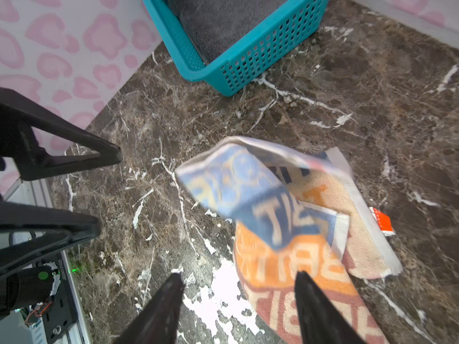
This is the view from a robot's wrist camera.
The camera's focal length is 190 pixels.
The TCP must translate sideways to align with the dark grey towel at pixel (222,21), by 2 centimeters left.
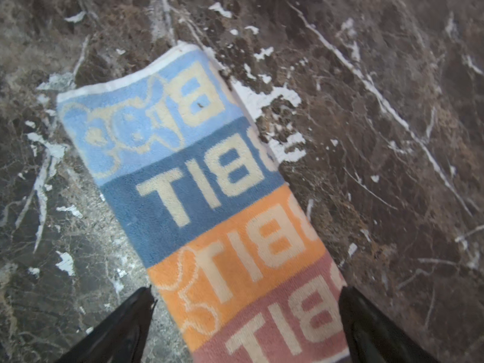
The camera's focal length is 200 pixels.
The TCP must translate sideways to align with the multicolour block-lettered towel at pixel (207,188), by 3 centimeters left.
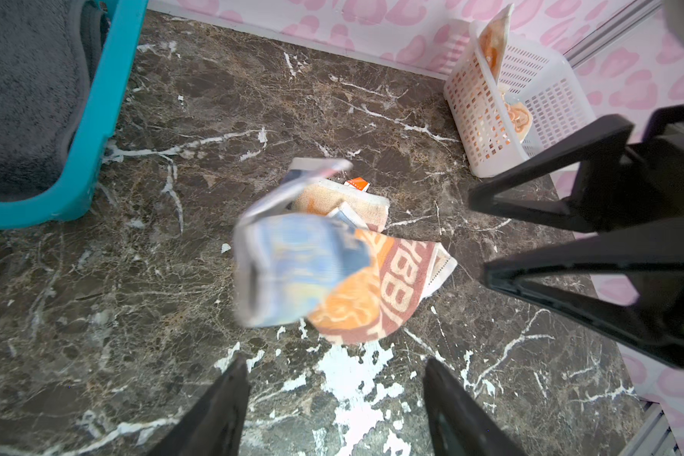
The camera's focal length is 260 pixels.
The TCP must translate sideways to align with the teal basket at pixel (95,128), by 15 centimeters left.
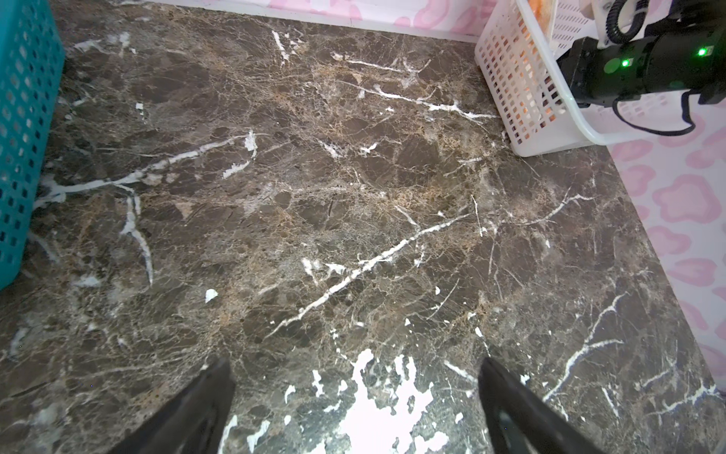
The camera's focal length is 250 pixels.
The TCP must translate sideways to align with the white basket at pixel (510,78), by 23 centimeters right.
